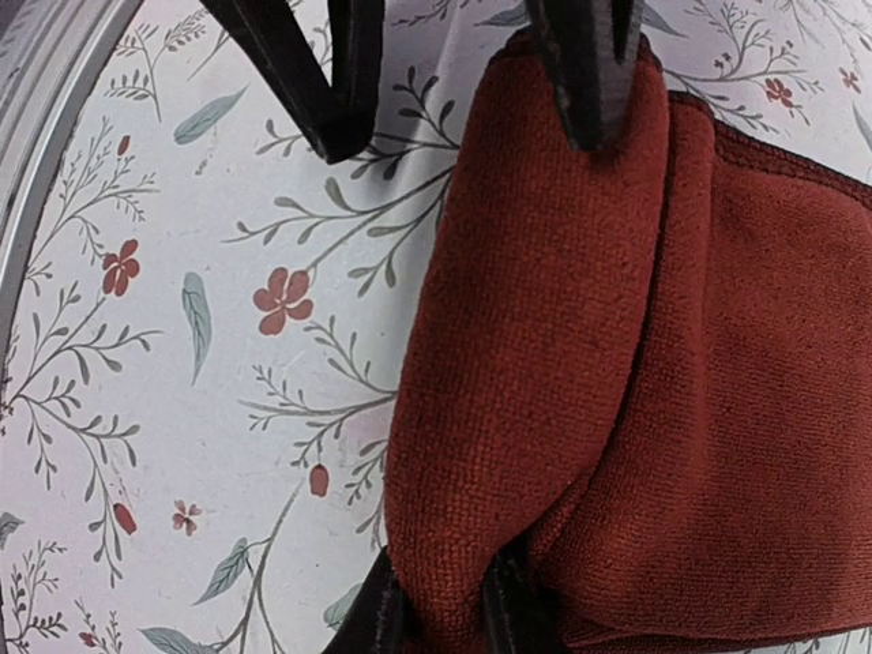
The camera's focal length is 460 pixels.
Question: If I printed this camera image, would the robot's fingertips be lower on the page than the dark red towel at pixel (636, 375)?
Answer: yes

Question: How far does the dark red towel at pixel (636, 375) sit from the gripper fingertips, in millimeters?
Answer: 59 millimeters

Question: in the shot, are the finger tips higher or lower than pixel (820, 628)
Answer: higher

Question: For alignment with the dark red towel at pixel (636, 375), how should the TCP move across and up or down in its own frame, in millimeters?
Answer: right: 42 millimeters, up: 37 millimeters

